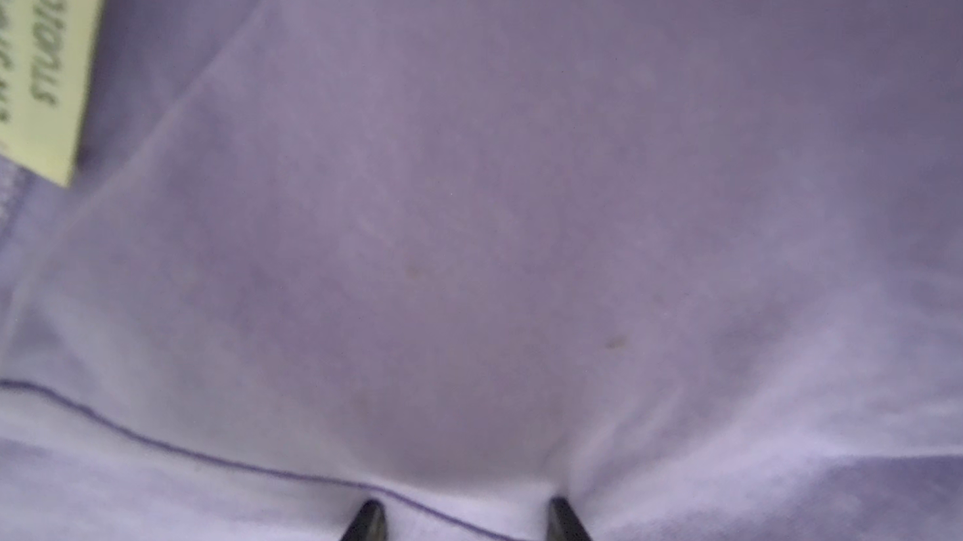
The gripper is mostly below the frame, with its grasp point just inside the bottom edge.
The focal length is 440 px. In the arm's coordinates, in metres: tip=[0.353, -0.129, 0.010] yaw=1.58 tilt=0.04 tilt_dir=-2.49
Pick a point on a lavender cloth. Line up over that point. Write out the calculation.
Lavender cloth: pixel (592, 192)
Going straight down, the gripper lands at: (461, 518)
Error right in the image ≈ 0.020 m
Error up in the image ≈ 0.068 m
Image right, in the arm's axes = (cos(yaw), sin(yaw)) = (cos(1.58), sin(1.58)) = (-0.009, 1.000)
Image up, in the arm's axes = (-sin(yaw), cos(yaw)) = (-1.000, -0.009)
Move = error right × image right + error up × image up = 0.020 × (-0.009, 1.000) + 0.068 × (-1.000, -0.009) = (-0.068, 0.019) m
New position = tip + move = (0.353, -0.129) + (-0.068, 0.019) = (0.285, -0.110) m
Length of the move = √((-0.068)² + 0.019²) = 0.071 m
Lined up before moving (within 0.02 m)? 0.071 ≥ 0.02, so no
